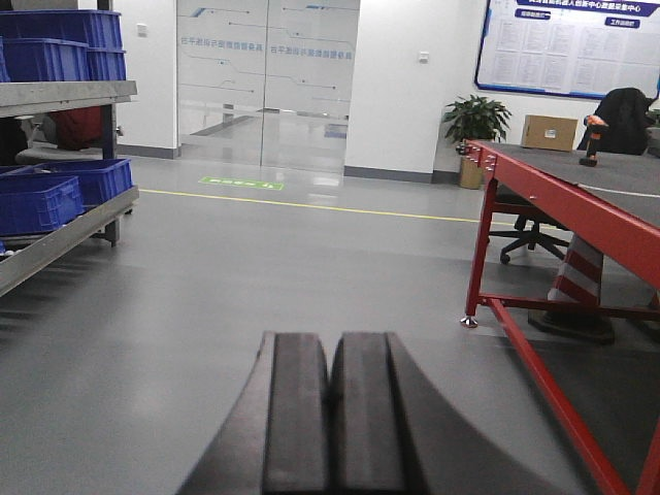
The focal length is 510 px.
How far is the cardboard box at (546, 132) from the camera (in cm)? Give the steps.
Physical size ≈ 25.0 cm
Edges: (523, 130), (574, 135)
Size in the image = √((574 - 523)² + (135 - 130)²) = 51 px
Depth = focal length × physical size / size in the image = 510 × 25.0 / 51 = 250.0 cm
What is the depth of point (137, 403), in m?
1.581
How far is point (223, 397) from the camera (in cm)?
164.5
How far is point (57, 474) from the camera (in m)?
1.294
